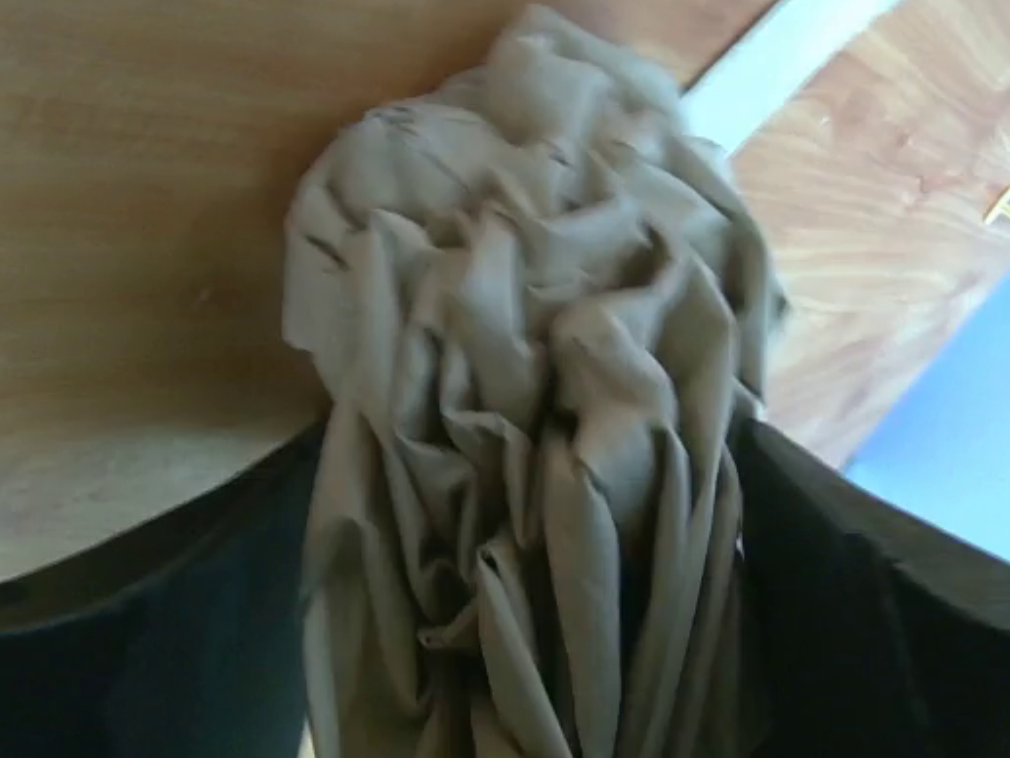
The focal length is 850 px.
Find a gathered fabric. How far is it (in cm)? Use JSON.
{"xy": [536, 303], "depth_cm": 10.3}
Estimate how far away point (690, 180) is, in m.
0.116
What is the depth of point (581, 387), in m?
0.101
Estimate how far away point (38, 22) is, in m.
0.075
